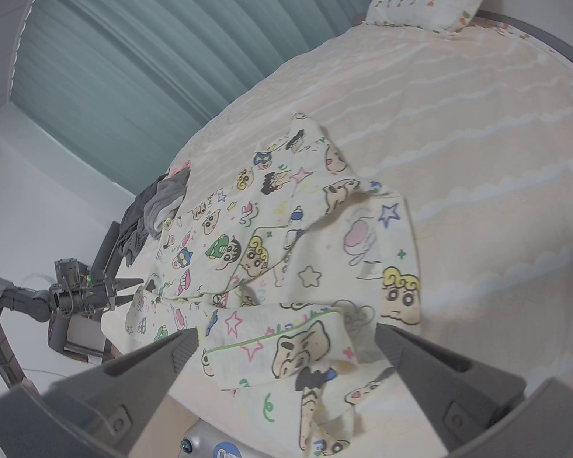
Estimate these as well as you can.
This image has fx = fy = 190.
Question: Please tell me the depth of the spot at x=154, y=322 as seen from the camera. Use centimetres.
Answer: ~30.7 cm

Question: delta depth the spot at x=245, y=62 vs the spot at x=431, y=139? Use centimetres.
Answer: ~93.2 cm

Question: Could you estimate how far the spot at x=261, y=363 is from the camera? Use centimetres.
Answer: ~12.9 cm

